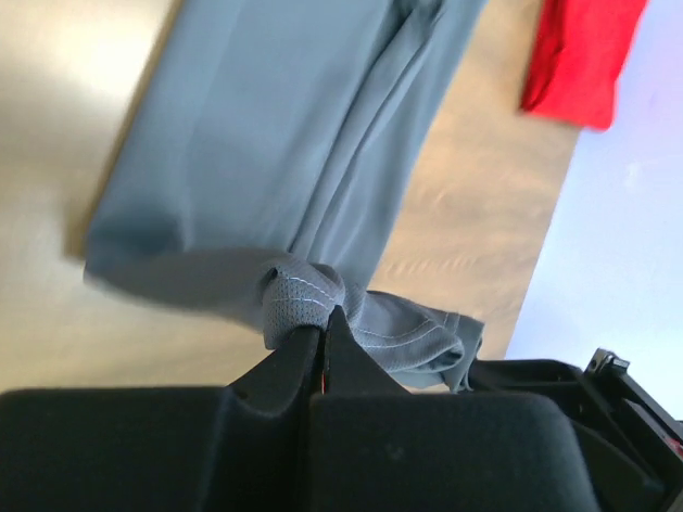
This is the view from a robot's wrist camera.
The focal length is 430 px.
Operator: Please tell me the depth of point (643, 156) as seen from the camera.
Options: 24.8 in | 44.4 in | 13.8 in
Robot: 24.8 in
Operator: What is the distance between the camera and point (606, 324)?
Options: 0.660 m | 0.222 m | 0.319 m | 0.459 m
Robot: 0.660 m
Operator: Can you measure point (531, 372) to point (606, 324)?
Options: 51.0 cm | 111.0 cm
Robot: 51.0 cm
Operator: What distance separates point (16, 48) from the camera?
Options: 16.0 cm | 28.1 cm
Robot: 16.0 cm
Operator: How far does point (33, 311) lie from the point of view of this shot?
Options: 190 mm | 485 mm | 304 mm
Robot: 190 mm
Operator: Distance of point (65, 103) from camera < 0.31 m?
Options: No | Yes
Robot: Yes
